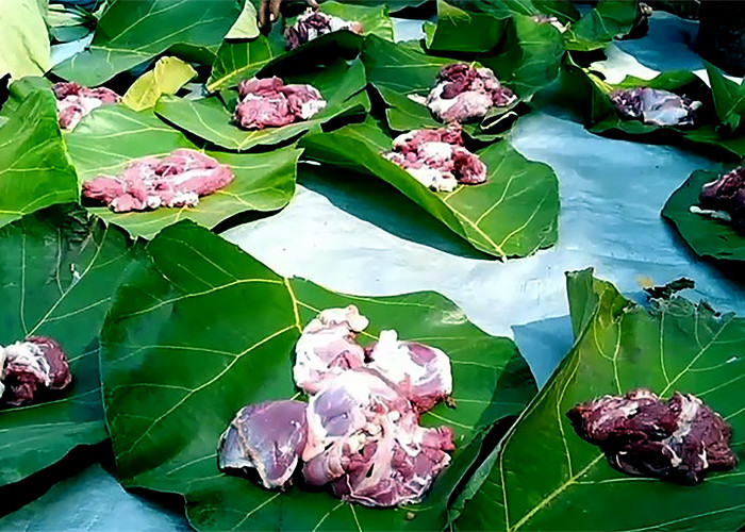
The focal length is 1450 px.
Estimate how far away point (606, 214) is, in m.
1.601
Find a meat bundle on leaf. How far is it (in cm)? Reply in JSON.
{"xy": [349, 416], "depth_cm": 119.6}
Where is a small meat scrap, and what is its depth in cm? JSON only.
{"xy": [657, 435], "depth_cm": 121.3}
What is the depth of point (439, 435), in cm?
122.6
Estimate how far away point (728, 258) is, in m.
1.482
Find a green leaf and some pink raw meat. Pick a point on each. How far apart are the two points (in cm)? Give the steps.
Green leaf: pixel (463, 209), depth ~ 157.7 cm
Pink raw meat: pixel (160, 182), depth ~ 160.0 cm
Difference across the image ~ 33.4 cm
Depth difference = 160.0 - 157.7 = 2.3 cm
Straight-line distance = sqrt(difference across the image**2 + depth difference**2) = sqrt(33.4**2 + 2.3**2) = 33.5 cm
